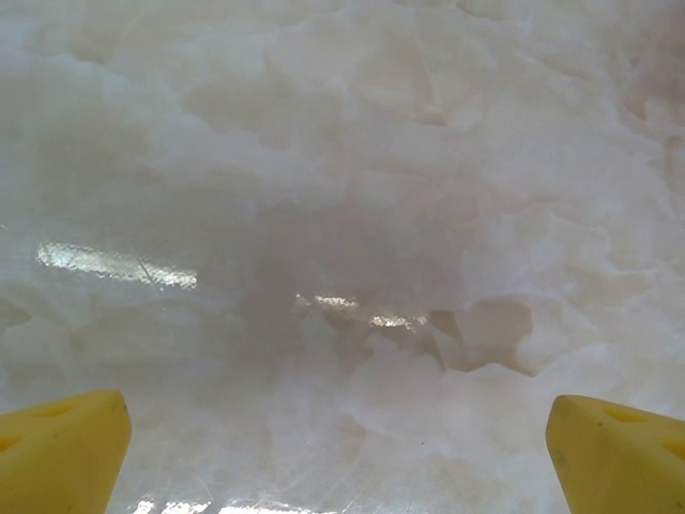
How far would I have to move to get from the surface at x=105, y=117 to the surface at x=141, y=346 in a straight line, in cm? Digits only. 6.9
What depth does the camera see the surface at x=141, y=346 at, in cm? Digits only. 12.5
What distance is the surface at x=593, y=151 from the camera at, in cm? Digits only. 15.9
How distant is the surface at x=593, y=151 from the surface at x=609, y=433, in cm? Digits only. 12.1
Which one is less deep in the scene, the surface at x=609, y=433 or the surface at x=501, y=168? surface at x=609, y=433
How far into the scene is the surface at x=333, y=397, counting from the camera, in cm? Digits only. 13.6
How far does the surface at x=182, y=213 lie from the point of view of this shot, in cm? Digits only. 12.9
